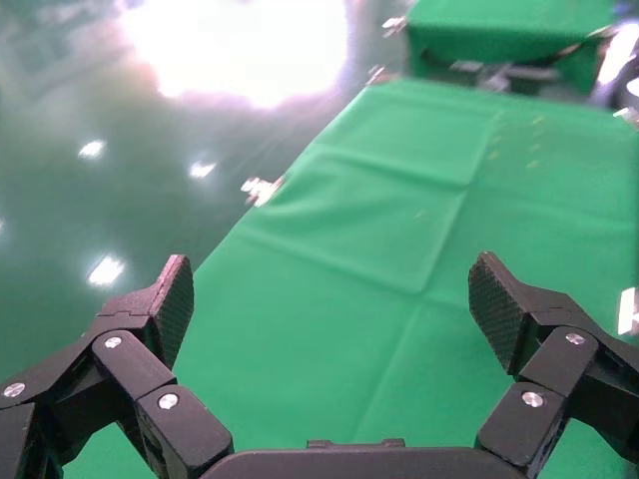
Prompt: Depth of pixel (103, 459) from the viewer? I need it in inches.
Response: 18.1

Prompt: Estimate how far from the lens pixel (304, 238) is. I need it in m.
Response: 0.683

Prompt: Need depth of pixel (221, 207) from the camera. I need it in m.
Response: 0.739

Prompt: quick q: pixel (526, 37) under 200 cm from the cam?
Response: yep

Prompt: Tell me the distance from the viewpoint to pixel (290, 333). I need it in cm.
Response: 56.9

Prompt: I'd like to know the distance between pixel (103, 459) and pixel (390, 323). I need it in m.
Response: 0.377

